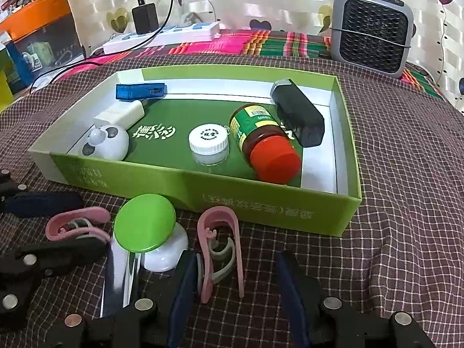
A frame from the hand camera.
If the box at column 325, row 203 were shoved to the right across the picture, would it head toward the middle or the edge? the edge
Dragging the box at column 325, row 203 to the right in the image: away from the centre or toward the centre? away from the centre
